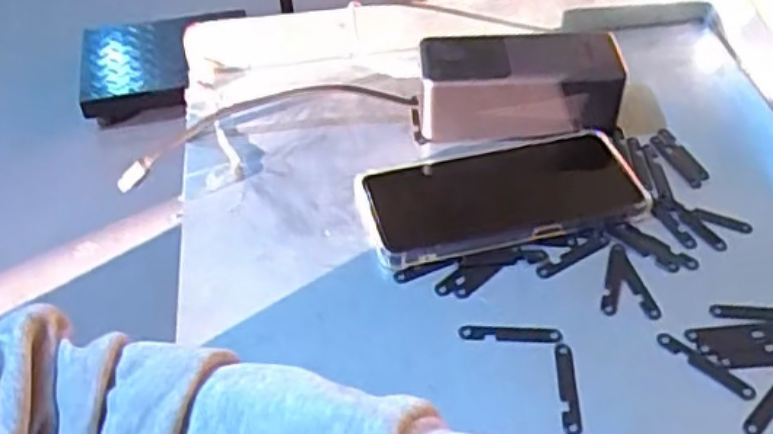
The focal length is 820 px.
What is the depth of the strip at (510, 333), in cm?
42.8
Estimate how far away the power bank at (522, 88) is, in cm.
54.4
